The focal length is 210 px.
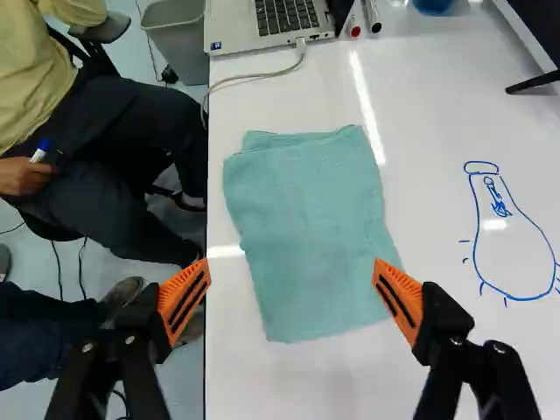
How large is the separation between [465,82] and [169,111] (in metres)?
0.632

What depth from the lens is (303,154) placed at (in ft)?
0.886

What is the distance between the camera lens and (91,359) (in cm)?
9.3

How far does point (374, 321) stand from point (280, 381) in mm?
108

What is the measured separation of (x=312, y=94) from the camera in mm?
316

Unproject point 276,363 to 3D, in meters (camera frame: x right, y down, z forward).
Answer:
(-0.010, 0.143, 0.206)

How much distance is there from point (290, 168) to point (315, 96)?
13.7 cm

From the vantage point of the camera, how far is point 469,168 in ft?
0.866

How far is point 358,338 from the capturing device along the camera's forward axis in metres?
0.208

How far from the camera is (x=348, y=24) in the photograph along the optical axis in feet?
1.136

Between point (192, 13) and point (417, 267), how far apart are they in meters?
1.604

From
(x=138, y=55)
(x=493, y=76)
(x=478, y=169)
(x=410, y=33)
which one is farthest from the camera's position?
(x=138, y=55)

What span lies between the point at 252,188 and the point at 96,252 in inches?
50.02

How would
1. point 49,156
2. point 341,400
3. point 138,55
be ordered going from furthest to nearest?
point 138,55 > point 49,156 > point 341,400

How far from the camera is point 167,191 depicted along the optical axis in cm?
102.7

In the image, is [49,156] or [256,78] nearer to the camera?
[256,78]

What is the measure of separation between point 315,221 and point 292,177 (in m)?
0.064

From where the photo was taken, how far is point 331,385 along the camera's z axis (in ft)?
0.642

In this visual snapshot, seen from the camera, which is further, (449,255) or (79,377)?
(449,255)

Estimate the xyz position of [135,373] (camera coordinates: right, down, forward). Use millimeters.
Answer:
(-66, 67, 88)

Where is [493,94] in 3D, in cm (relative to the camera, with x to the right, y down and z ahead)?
(30.5, -18.4, 29.7)

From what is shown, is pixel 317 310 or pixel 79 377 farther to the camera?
pixel 317 310

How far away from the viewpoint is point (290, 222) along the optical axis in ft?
0.779
